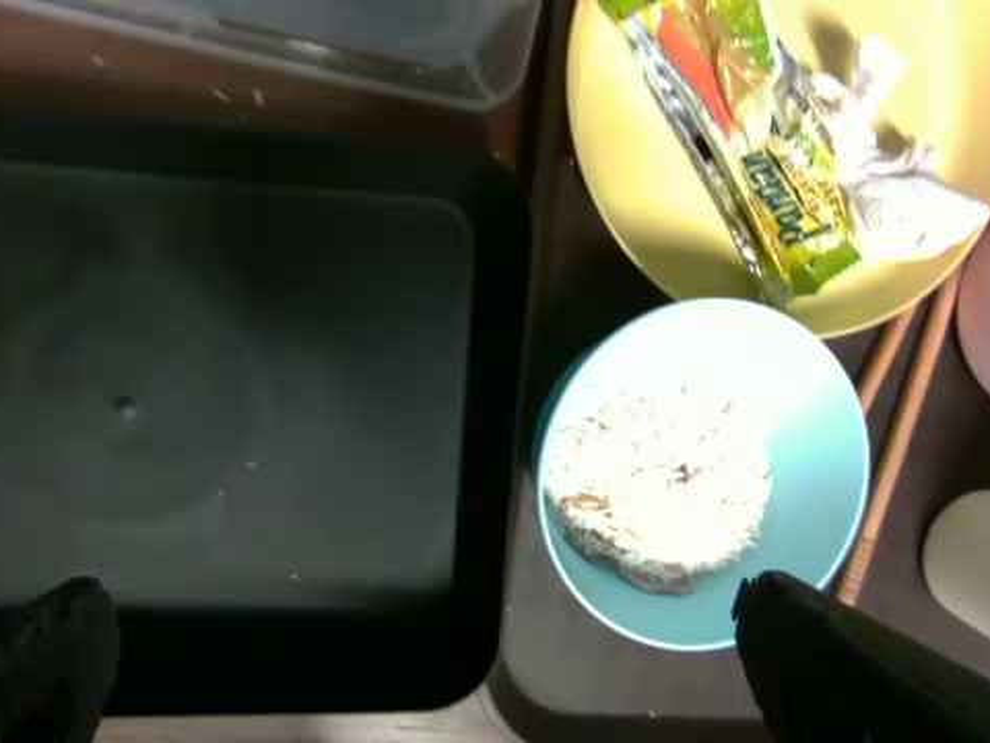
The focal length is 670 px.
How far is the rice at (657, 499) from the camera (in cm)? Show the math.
True span ≈ 7.7 cm
Edge pixels: (657, 395), (657, 591)
Span in the image = 591 - 395 = 196 px
Distance from the camera = focal length × true span / span in the image = 670 × 7.7 / 196 = 26.3 cm
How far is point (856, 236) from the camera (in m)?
0.26
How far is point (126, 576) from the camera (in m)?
0.24
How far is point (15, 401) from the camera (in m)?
0.23
